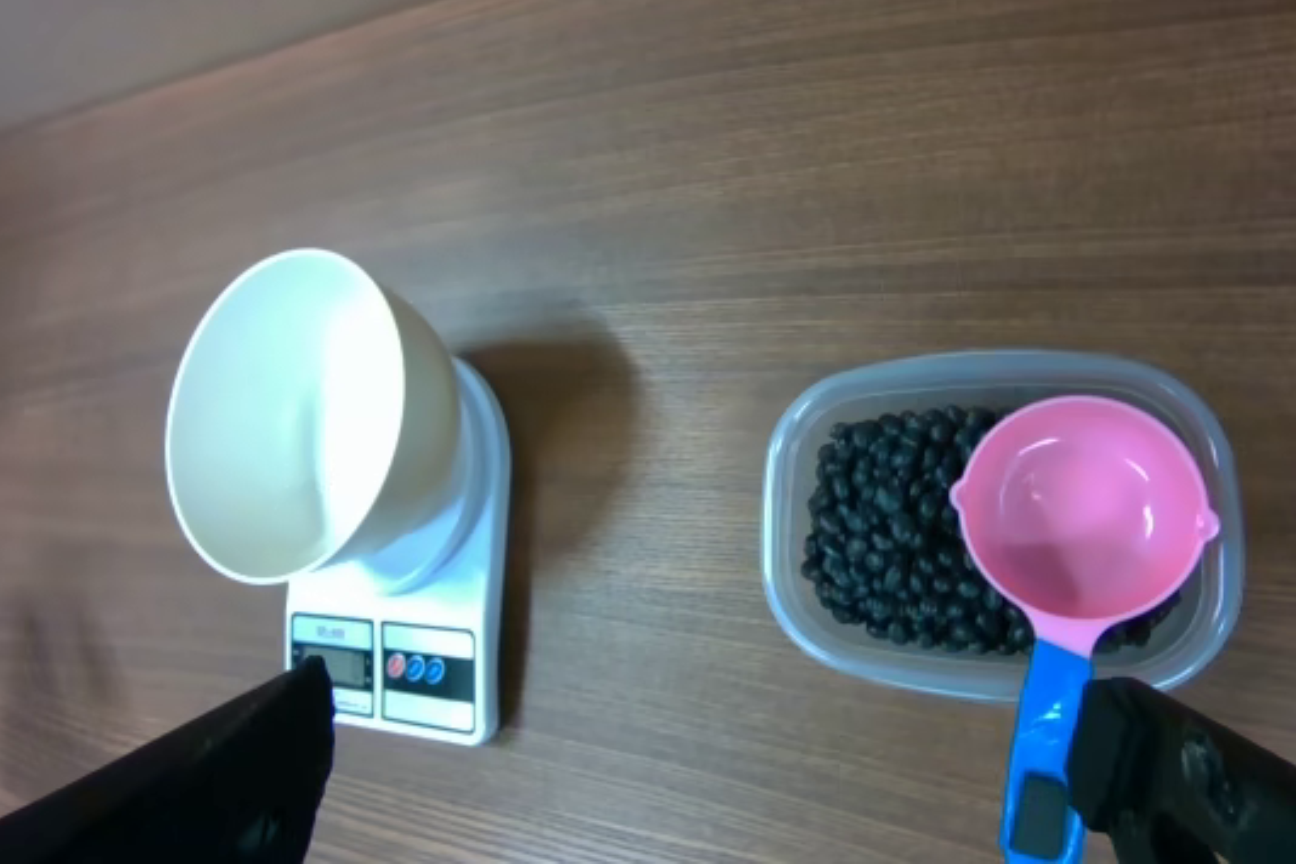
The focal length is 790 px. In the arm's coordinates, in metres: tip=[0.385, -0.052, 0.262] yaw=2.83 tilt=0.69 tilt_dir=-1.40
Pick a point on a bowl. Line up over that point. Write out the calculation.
Bowl: at (1001, 379)
Going straight down, the gripper lands at: (926, 613)
Error right in the image ≈ 0.031 m
Error up in the image ≈ 0.084 m
Image right, in the arm's axes = (cos(yaw), sin(yaw)) = (cos(2.83), sin(2.83)) = (-0.952, 0.307)
Image up, in the arm's axes = (-sin(yaw), cos(yaw)) = (-0.307, -0.952)
Move = error right × image right + error up × image up = 0.031 × (-0.952, 0.307) + 0.084 × (-0.307, -0.952) = (-0.055, -0.070) m
Goal = tip + move = (0.385, -0.052) + (-0.055, -0.070) = (0.330, -0.122) m
Distance to move = √((-0.055)² + (-0.070)²) = 0.089 m
Lined up before the move (within 0.02 m)? 0.089 ≥ 0.02, so no
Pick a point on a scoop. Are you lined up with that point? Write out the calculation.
Scoop: at (1076, 496)
Going straight down, the gripper lands at: (926, 613)
Error right in the image ≈ 0.054 m
Error up in the image ≈ 0.042 m
Image right, in the arm's axes = (cos(yaw), sin(yaw)) = (cos(2.83), sin(2.83)) = (-0.952, 0.307)
Image up, in the arm's axes = (-sin(yaw), cos(yaw)) = (-0.307, -0.952)
Move = error right × image right + error up × image up = 0.054 × (-0.952, 0.307) + 0.042 × (-0.307, -0.952) = (-0.064, -0.023) m
Goal = tip + move = (0.385, -0.052) + (-0.064, -0.023) = (0.321, -0.075) m
Distance to move = √((-0.064)² + (-0.023)²) = 0.068 m
Lined up (within 0.02 m)? 0.068 ≥ 0.02, so no
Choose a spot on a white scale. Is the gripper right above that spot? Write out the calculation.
White scale: at (396, 612)
Going straight down, the gripper lands at: (926, 613)
Error right in the image ≈ -0.293 m
Error up in the image ≈ -0.010 m
Image right, in the arm's axes = (cos(yaw), sin(yaw)) = (cos(2.83), sin(2.83)) = (-0.952, 0.307)
Image up, in the arm's axes = (-sin(yaw), cos(yaw)) = (-0.307, -0.952)
Move = error right × image right + error up × image up = -0.293 × (-0.952, 0.307) + (-0.010) × (-0.307, -0.952) = (0.282, -0.080) m
Goal = tip + move = (0.385, -0.052) + (0.282, -0.080) = (0.667, -0.132) m
Distance to move = √(0.282² + (-0.080)²) = 0.293 m
Lined up (within 0.02 m)? 0.293 ≥ 0.02, so no
